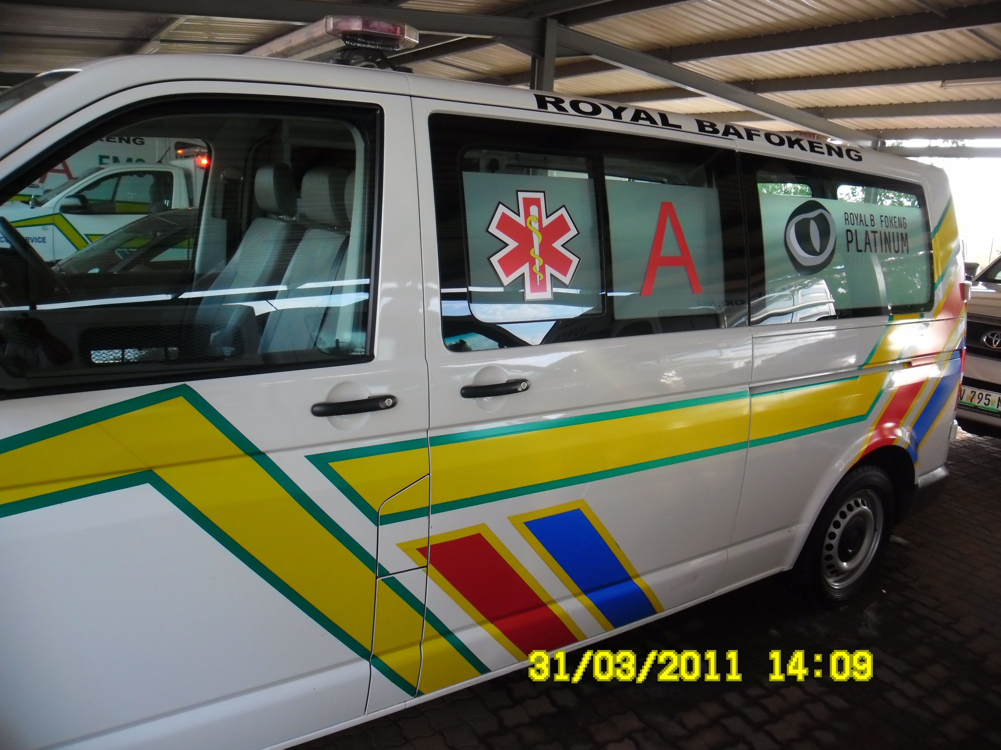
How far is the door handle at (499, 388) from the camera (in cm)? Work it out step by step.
Edge pixels: (460, 394), (530, 384)
True size ~ 18.2 cm
Size in the image = sqrt((530 - 460)**2 + (394 - 384)**2) = 71 px
Focal length ~ 780 px
Distance from the camera = focal length * true size / size in the image = 780 * 18.2 / 71 = 199.9 cm
